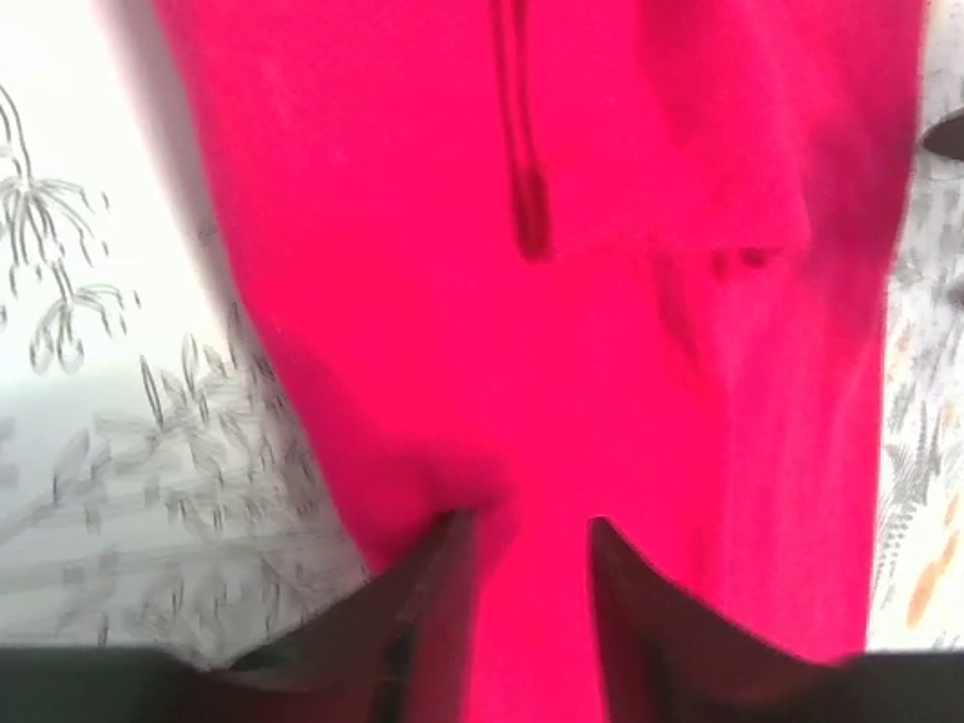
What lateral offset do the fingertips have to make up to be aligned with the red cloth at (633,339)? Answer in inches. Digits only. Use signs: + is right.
+1.0

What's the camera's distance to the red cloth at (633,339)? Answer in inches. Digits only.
6.7

